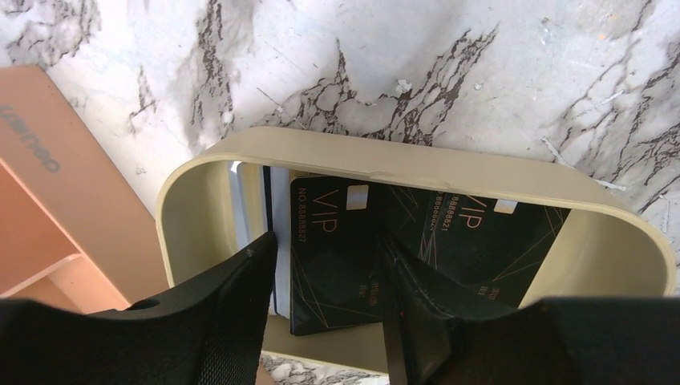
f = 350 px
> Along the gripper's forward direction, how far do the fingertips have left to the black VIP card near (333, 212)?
About 0.5 centimetres.
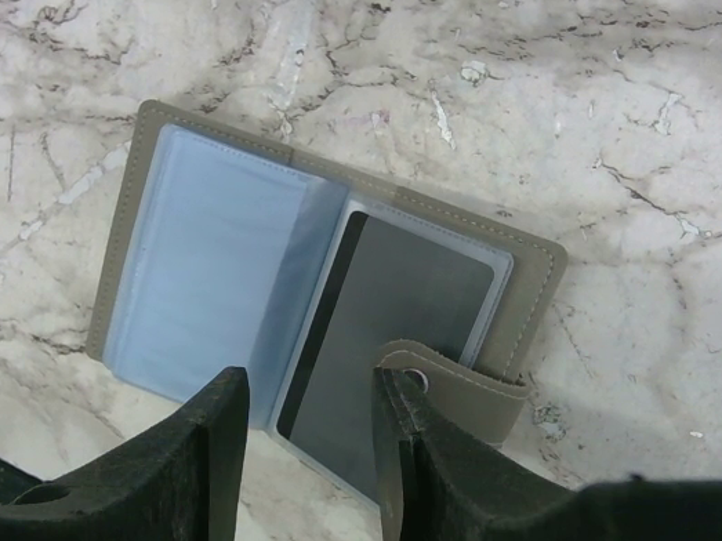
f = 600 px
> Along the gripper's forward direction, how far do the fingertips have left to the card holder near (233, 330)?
About 4.9 centimetres.
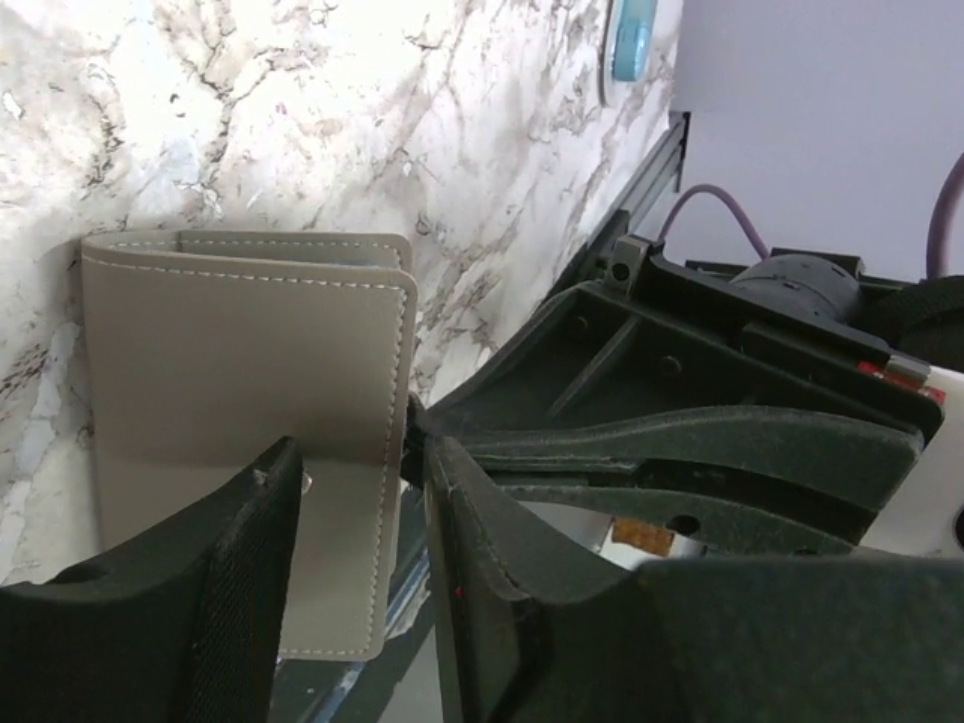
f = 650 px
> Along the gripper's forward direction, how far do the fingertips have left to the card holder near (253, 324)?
About 1.6 centimetres.
